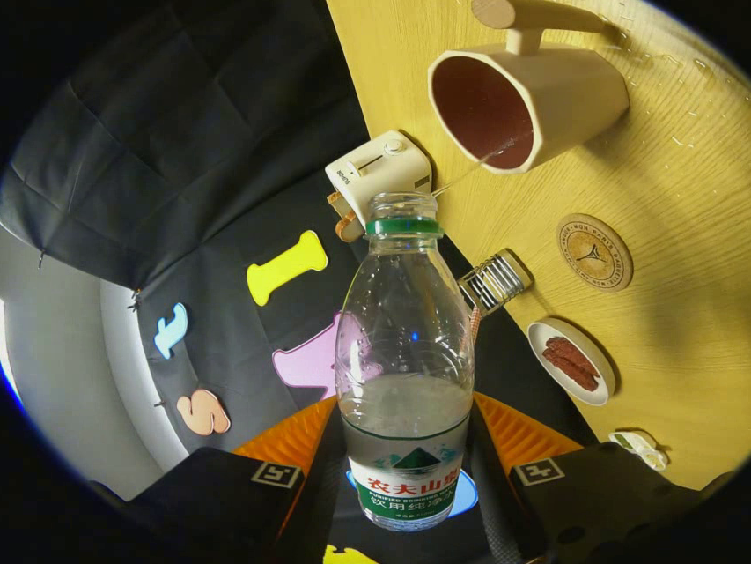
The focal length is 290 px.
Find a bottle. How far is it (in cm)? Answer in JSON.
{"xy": [405, 344], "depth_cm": 10.0}
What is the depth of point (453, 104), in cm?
15.5
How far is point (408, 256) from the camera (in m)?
0.108
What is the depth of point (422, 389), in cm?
9.8
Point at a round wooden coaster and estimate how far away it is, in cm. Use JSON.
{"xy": [592, 248], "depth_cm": 26.8}
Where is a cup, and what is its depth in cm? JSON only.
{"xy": [526, 99], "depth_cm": 9.4}
